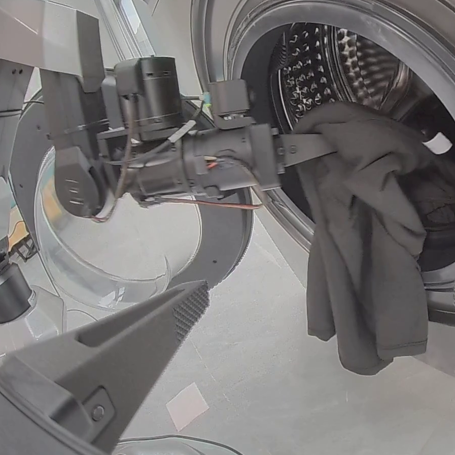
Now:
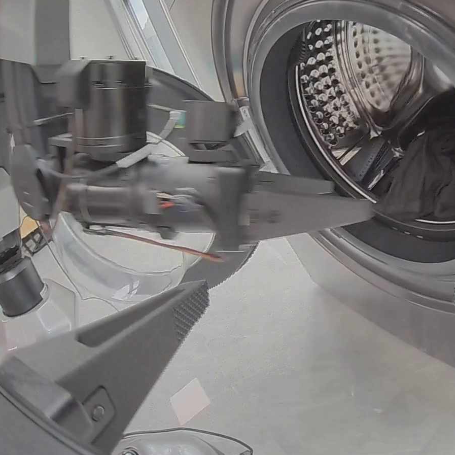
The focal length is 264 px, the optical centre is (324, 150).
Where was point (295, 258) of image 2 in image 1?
[285, 263]
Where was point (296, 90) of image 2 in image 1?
[280, 95]
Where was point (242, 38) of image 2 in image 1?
[222, 42]
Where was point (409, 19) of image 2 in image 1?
[383, 20]
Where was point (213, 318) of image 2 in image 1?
[205, 324]
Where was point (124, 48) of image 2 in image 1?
[117, 54]
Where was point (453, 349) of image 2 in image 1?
[444, 356]
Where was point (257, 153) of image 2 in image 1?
hidden
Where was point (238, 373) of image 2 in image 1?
[229, 379]
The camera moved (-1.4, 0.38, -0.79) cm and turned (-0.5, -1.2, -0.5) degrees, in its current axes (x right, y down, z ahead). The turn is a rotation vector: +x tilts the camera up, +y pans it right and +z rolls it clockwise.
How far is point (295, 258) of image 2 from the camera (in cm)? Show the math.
Match in image 1: (285, 263)
Lens distortion: too large to triangulate
Depth: about 79.2 cm
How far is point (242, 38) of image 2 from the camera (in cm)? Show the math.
Match in image 1: (222, 42)
Lens distortion: too large to triangulate
Depth: about 27.2 cm
